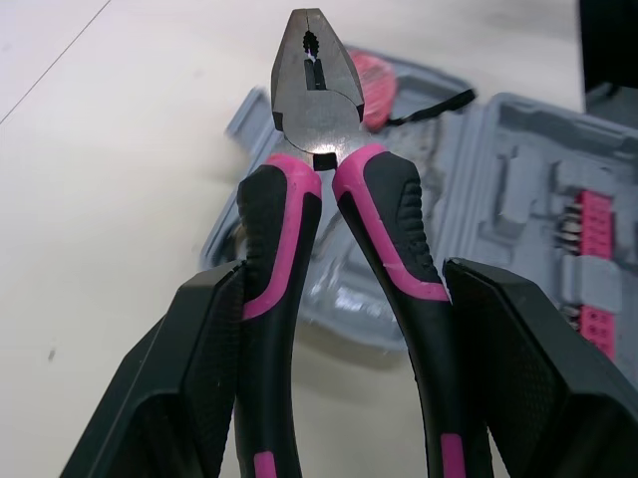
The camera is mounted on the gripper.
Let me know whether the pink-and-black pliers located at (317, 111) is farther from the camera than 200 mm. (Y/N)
N.

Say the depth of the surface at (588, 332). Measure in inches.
Approx. 7.7 in.

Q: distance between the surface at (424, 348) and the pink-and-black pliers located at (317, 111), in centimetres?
Approx. 7.1 cm.

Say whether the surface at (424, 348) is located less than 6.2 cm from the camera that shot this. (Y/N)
N.

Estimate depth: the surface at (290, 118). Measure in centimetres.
Approx. 11.4 cm.

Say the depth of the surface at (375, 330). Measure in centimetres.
Approx. 19.7 cm.

